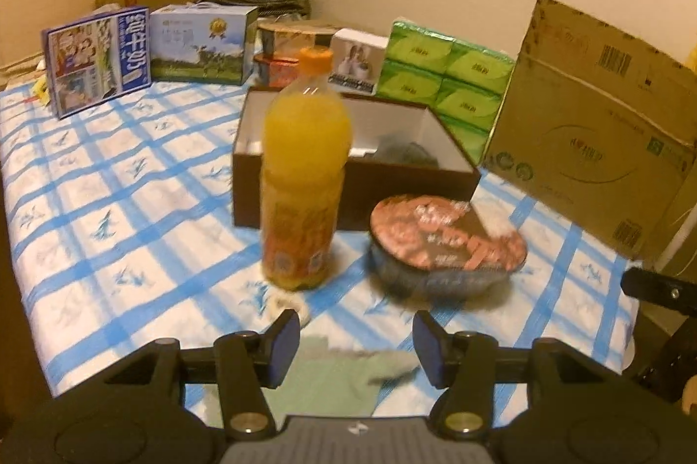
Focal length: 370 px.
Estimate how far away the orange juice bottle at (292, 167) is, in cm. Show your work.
True span ~ 8.3 cm
Edge pixels: (261, 163), (344, 174)
Span in pixels = sqrt((344 - 261)**2 + (174 - 163)**2) = 84 px
Distance = focal length * true span / span in pixels = 370 * 8.3 / 84 = 36.6 cm
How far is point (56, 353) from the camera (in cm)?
28.5
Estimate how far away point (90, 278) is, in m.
0.37
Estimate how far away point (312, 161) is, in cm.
33.0
